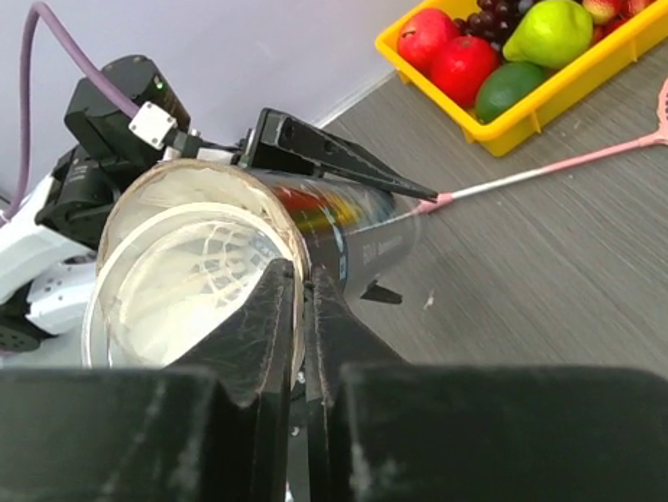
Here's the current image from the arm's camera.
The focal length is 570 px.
| Euclidean the surface at x=83, y=193–the surface at x=221, y=248 | 0.295 meters. |
| the surface at x=221, y=248 camera depth | 0.162 meters. |
| range to the surface at x=662, y=301 | 0.478 meters. |
